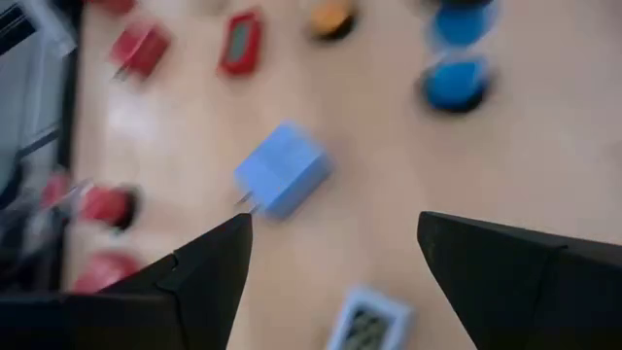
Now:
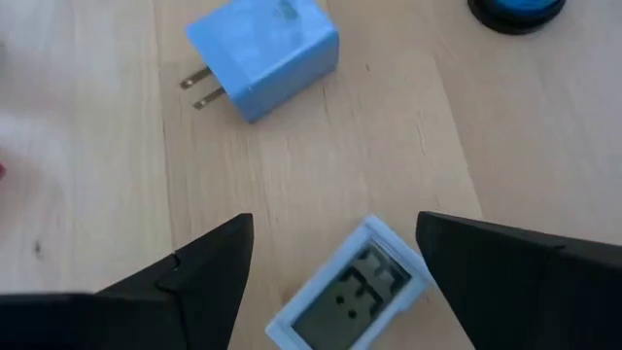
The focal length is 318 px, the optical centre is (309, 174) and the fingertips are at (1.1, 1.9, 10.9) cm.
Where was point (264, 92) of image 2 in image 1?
[286, 199]
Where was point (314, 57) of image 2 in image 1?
[312, 171]
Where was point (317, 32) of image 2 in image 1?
[312, 156]
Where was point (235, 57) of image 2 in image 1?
[265, 182]
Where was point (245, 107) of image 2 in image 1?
[276, 211]
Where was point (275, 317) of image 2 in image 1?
out of view
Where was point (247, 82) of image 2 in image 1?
[275, 194]
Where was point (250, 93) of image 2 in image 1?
[278, 201]
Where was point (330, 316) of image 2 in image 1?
out of view
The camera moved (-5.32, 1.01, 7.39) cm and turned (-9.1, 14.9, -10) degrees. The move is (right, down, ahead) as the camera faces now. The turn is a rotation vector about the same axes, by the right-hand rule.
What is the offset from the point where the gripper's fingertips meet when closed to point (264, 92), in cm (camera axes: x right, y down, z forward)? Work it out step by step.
Same point in image 1: (286, 199)
Lens distortion: small
With the camera's turn undone = (286, 199) rotated by (9.1, -14.9, 10) degrees = (200, 136)
Disparity in x = 200 - 264 = -64 px
Pixels from centre = 200 - 309 = -109 px
Depth = (focal length · move right - pixels from centre · move ahead) / disparity = (318 · (-5.32) - (-109) · 7.39) / (-64) = (-1691.76 - (-805.51)) / (-64) = -886.25 / (-64) = 13.8 cm
Right of the camera = (x - centre x) · depth / focal length = (264 - 309) · 13.8 / 318 = -2.0 cm
Down from the camera = (y - centre y) · depth / focal length = (92 - 174) · 13.8 / 318 = -3.6 cm
From the fingertips = (right, down, depth) - fingertips = (-2.0, -3.6, 13.8) - (1.1, 1.9, 10.9) = (-3.1, -5.5, 2.9) cm
Between the fingers? no
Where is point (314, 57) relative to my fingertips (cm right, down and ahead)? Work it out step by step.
Same point in image 1: (312, 171)
Lens distortion: small
With the camera's turn undone = (312, 171) rotated by (9.1, -14.9, 10) degrees = (232, 112)
Disparity in x = 232 - 314 = -82 px
Pixels from centre = 232 - 309 = -77 px
Depth = (focal length · move right - pixels from centre · move ahead) / disparity = (318 · (-5.32) - (-77) · 7.39) / (-82) = (-1691.76 - (-569.03)) / (-82) = -1122.73 / (-82) = 13.7 cm
Right of the camera = (x - centre x) · depth / focal length = (314 - 309) · 13.7 / 318 = 0.2 cm
Down from the camera = (y - centre y) · depth / focal length = (57 - 174) · 13.7 / 318 = -5.0 cm
From the fingertips = (right, down, depth) - fingertips = (0.2, -5.0, 13.7) - (1.1, 1.9, 10.9) = (-0.9, -6.9, 2.8) cm
Between the fingers? no
